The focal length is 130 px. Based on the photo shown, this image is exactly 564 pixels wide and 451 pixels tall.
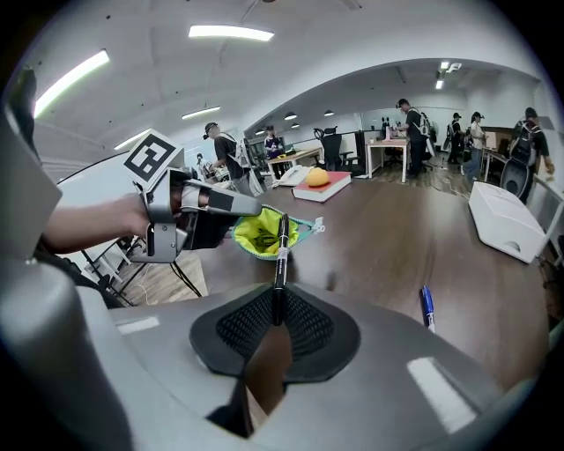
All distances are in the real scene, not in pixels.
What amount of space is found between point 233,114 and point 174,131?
2.23 m

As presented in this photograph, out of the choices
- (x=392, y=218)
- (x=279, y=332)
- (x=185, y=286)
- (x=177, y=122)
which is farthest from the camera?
(x=177, y=122)

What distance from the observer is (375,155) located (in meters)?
2.52

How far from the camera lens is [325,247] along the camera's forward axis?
309 mm

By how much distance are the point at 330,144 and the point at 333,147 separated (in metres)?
0.11

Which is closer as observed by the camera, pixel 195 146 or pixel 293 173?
pixel 293 173

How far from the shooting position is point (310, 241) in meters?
0.34

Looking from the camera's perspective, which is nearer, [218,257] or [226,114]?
[218,257]

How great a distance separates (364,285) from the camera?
20.0 cm

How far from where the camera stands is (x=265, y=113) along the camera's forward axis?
3.46 meters

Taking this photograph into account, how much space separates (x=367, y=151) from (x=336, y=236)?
2.83m

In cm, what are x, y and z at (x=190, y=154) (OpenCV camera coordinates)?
(-309.8, -223.1, 369.8)

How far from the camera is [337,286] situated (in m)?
0.22

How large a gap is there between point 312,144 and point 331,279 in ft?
10.88

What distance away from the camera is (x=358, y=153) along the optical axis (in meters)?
2.21

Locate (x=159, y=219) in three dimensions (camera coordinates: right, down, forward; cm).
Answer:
(-13.4, -0.1, 11.5)

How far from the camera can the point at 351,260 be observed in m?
0.26

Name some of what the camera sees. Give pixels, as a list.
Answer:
- black pen (280,250)
